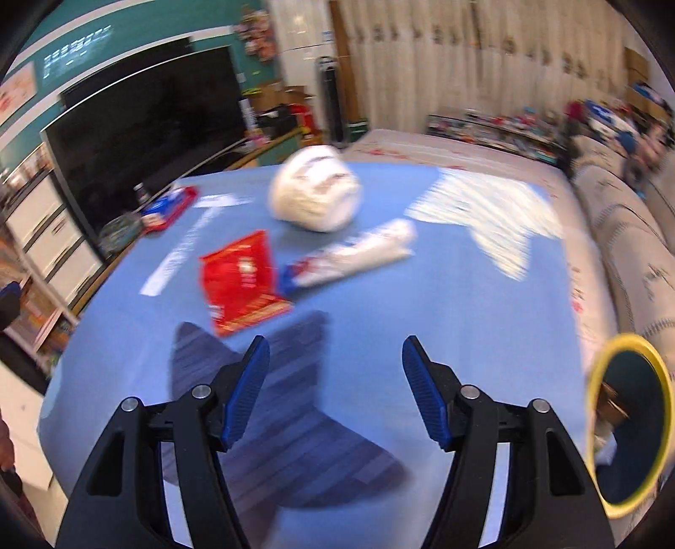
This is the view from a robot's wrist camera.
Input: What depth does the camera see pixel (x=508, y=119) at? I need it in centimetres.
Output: 162.5
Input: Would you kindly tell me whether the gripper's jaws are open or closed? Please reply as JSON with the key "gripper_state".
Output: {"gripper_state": "open"}
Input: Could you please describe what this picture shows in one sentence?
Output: A black two-fingered gripper with blue pads reaches over a blue-covered table holding a red packet, a white tube with a blue end and a whitish rounded container, in a living room with a large television, pale curtains and a patterned sofa.
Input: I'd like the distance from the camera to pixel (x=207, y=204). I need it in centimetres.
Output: 37.5
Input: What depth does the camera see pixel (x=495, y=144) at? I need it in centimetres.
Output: 165.5
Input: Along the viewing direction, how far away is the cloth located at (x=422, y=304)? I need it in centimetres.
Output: 19.8
